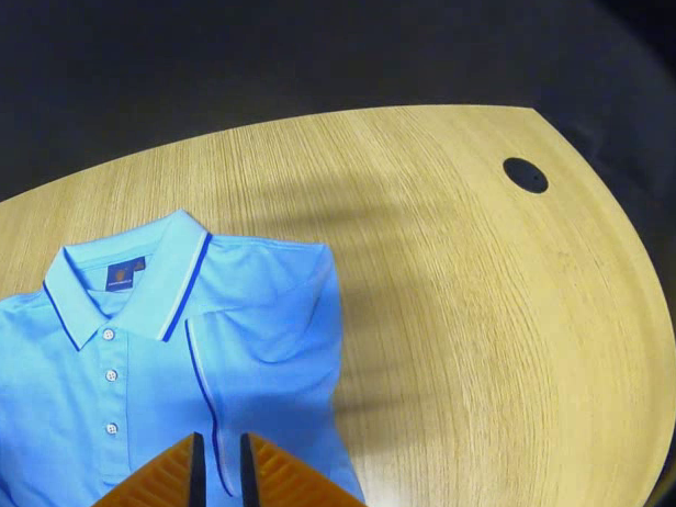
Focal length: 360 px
Comparing the light blue polo shirt near (x=120, y=379) with the pale wooden table near (x=493, y=324), the nearer to the camera is the light blue polo shirt.
The depth of the surface at (x=464, y=212) is 31.2 cm.
Depth comparison of the surface at (x=139, y=282) and the surface at (x=370, y=85): the farther is the surface at (x=370, y=85).
The image puts the surface at (x=383, y=363) at a depth of 23.5 cm.
In camera coordinates, the surface at (x=171, y=360) has a depth of 22.0 cm.
Looking through the camera, the surface at (x=18, y=121) is about 22.6 cm away.
From the lens, the surface at (x=447, y=146) is about 36.2 cm away.
